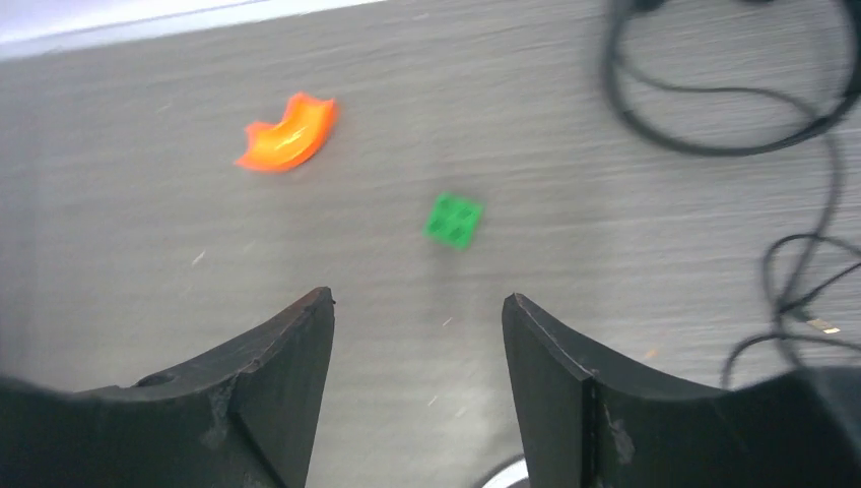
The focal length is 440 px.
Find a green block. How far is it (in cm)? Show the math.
Position in the image: (453, 221)
Opposite edges: (444, 243), (462, 198)
Apparent size = √((462 - 444)² + (243 - 198)²) = 48 px
Actual size ≈ 3.5 cm
Depth = focal length × actual size / apparent size = 440 × 3.5 / 48 = 32.1 cm
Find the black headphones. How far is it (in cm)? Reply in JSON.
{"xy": [622, 111], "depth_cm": 31.7}
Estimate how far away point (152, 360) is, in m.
0.364
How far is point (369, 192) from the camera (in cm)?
34.6
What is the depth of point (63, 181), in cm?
40.6
